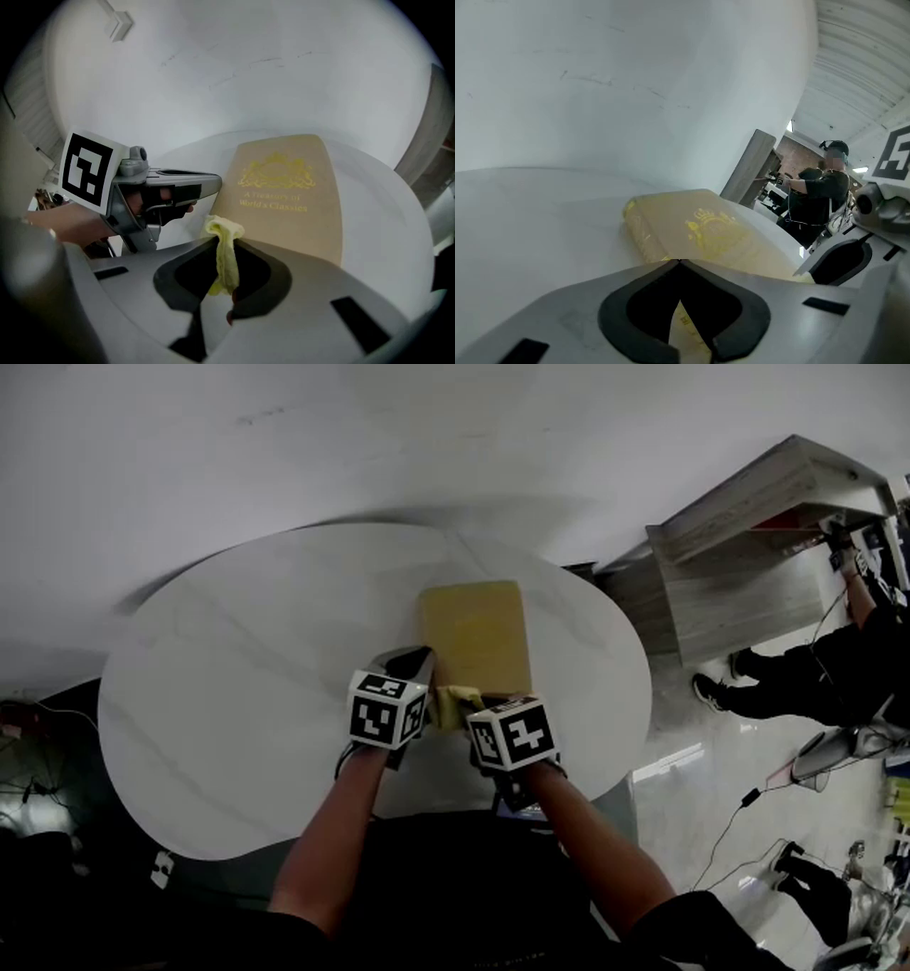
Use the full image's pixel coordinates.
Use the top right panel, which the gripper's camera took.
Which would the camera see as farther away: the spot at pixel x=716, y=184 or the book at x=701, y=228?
The spot at pixel x=716, y=184.
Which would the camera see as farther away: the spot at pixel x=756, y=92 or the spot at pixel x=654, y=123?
The spot at pixel x=756, y=92.
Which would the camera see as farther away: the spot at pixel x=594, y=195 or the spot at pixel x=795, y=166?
The spot at pixel x=795, y=166.
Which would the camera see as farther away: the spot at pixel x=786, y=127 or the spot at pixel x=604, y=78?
The spot at pixel x=786, y=127.
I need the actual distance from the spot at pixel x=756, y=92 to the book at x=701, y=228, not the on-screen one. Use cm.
67.6 cm.
